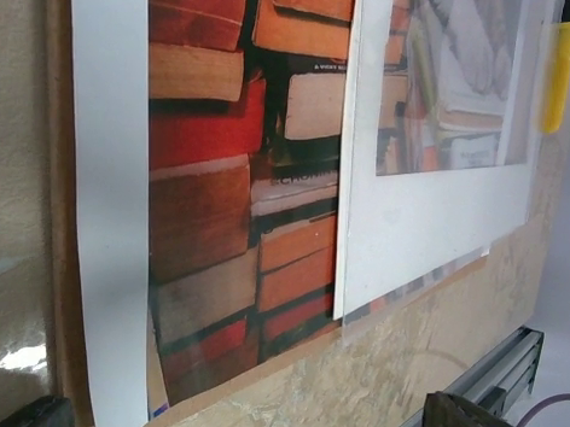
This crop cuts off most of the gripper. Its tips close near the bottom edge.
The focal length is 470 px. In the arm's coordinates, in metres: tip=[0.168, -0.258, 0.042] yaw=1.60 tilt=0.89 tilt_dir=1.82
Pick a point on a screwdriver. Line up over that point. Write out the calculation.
Screwdriver: at (569, 27)
Spot straight below the gripper: (154, 375)
Error right in the image ≈ 0.396 m
Error up in the image ≈ 0.124 m
Image right, in the arm's axes = (cos(yaw), sin(yaw)) = (cos(1.60), sin(1.60)) = (-0.029, 1.000)
Image up, in the arm's axes = (-sin(yaw), cos(yaw)) = (-1.000, -0.029)
Move = error right × image right + error up × image up = 0.396 × (-0.029, 1.000) + 0.124 × (-1.000, -0.029) = (-0.135, 0.392) m
Target = tip + move = (0.168, -0.258) + (-0.135, 0.392) = (0.033, 0.134) m
Distance to move = √((-0.135)² + 0.392²) = 0.415 m
Lined up already (within 0.02 m)? 0.415 ≥ 0.02, so no
